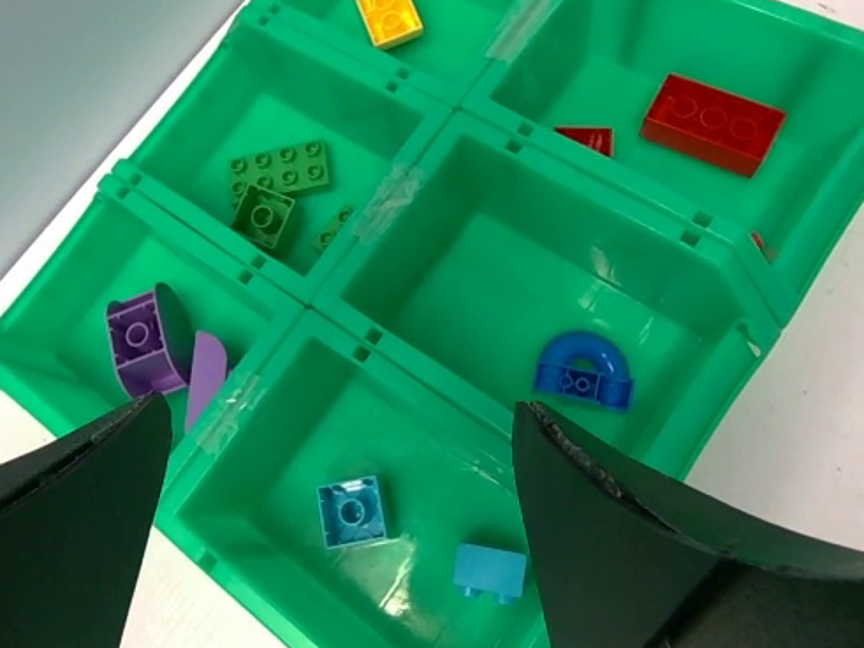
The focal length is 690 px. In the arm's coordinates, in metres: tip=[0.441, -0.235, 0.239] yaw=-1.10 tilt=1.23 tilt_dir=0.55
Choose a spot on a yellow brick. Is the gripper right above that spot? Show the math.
Yellow brick: at (386, 0)
Going straight down, the gripper lands at: (452, 505)
Gap right in the image ≈ -0.030 m
Gap up in the image ≈ 0.309 m
Image right, in the arm's axes = (cos(yaw), sin(yaw)) = (cos(-1.10), sin(-1.10)) = (0.454, -0.891)
Image up, in the arm's axes = (-sin(yaw), cos(yaw)) = (0.891, 0.454)
Move = gap right × image right + gap up × image up = -0.030 × (0.454, -0.891) + 0.309 × (0.891, 0.454) = (0.262, 0.167) m
Goal = tip + move = (0.441, -0.235) + (0.262, 0.167) = (0.703, -0.068) m
Length of the move = √(0.262² + 0.167²) = 0.311 m
Lined up (within 0.02 m)? 0.311 ≥ 0.02, so no
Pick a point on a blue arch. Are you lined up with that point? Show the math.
Blue arch: at (583, 372)
Going straight down, the gripper lands at: (452, 505)
Gap right in the image ≈ 0.070 m
Gap up in the image ≈ 0.062 m
Image right, in the arm's axes = (cos(yaw), sin(yaw)) = (cos(-1.10), sin(-1.10)) = (0.454, -0.891)
Image up, in the arm's axes = (-sin(yaw), cos(yaw)) = (0.891, 0.454)
Move = gap right × image right + gap up × image up = 0.070 × (0.454, -0.891) + 0.062 × (0.891, 0.454) = (0.087, -0.034) m
Goal = tip + move = (0.441, -0.235) + (0.087, -0.034) = (0.528, -0.269) m
Length of the move = √(0.087² + (-0.034)²) = 0.093 m
Lined up (within 0.02 m)? 0.093 ≥ 0.02, so no
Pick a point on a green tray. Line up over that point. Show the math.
Green tray: at (439, 115)
Going straight down, the gripper lands at: (452, 505)
Gap right in the image ≈ 0.008 m
Gap up in the image ≈ 0.177 m
Image right, in the arm's axes = (cos(yaw), sin(yaw)) = (cos(-1.10), sin(-1.10)) = (0.454, -0.891)
Image up, in the arm's axes = (-sin(yaw), cos(yaw)) = (0.891, 0.454)
Move = gap right × image right + gap up × image up = 0.008 × (0.454, -0.891) + 0.177 × (0.891, 0.454) = (0.161, 0.073) m
Goal = tip + move = (0.441, -0.235) + (0.161, 0.073) = (0.602, -0.162) m
Length of the move = √(0.161² + 0.073²) = 0.177 m
Lined up already (within 0.02 m)? 0.177 ≥ 0.02, so no
